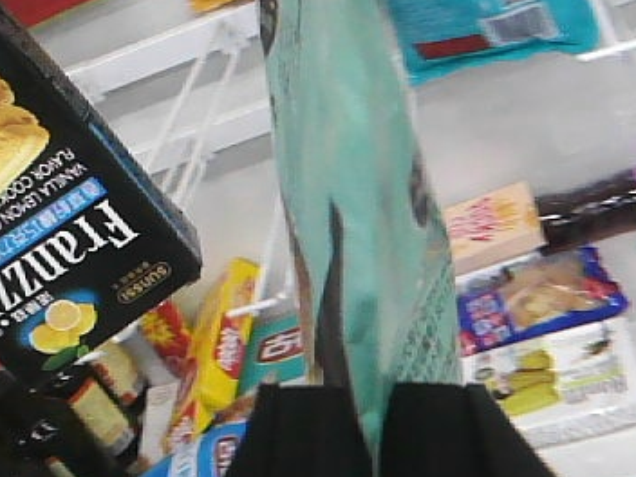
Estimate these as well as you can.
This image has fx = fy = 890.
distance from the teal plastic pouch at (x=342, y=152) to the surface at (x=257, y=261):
868 millimeters
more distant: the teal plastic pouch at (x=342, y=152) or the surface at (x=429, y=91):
the surface at (x=429, y=91)
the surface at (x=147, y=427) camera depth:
959 millimeters
